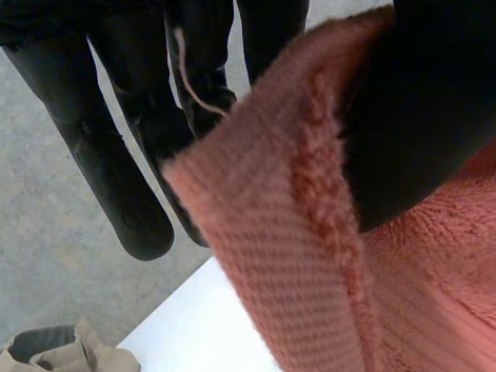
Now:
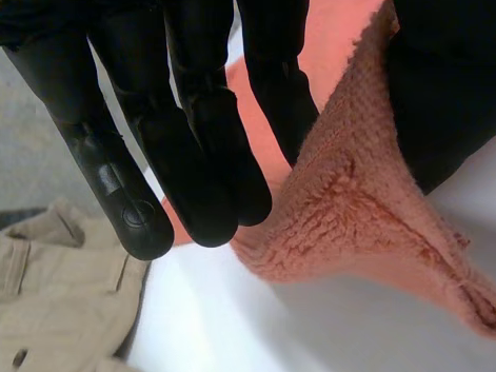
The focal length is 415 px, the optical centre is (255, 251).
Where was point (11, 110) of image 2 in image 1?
[62, 233]
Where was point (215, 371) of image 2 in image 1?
out of view
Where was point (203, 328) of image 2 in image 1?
out of view
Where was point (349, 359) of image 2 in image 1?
out of view
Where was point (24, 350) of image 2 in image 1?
out of view
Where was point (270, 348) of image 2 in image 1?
out of view
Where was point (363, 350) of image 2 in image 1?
out of view
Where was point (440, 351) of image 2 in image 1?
out of view
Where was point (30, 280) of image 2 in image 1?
out of view
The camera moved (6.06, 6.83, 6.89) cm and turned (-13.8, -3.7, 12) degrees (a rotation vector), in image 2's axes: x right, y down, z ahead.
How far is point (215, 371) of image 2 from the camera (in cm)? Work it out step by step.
Match in image 1: out of view, so can't triangulate
Depth ≈ 23.2 cm
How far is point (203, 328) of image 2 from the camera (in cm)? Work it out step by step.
Match in image 1: out of view, so can't triangulate
Depth ≈ 26.2 cm
